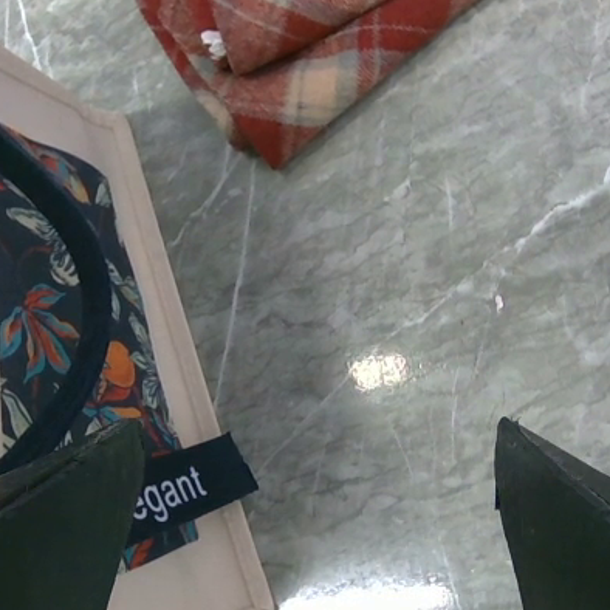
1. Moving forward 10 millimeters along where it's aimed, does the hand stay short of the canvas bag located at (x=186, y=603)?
Yes.
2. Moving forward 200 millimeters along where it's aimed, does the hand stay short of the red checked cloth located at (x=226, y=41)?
Yes.
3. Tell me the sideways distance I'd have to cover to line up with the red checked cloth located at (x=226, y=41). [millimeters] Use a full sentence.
Laterally, the red checked cloth located at (x=226, y=41) lies away from the gripper tips by 58 millimeters left.
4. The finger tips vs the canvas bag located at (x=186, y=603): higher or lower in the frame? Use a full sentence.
In the frame, the finger tips appear higher than the canvas bag located at (x=186, y=603).
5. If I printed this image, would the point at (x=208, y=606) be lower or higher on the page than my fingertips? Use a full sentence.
In the image, the point at (x=208, y=606) appears lower than the fingertips.
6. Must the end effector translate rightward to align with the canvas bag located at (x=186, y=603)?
No.
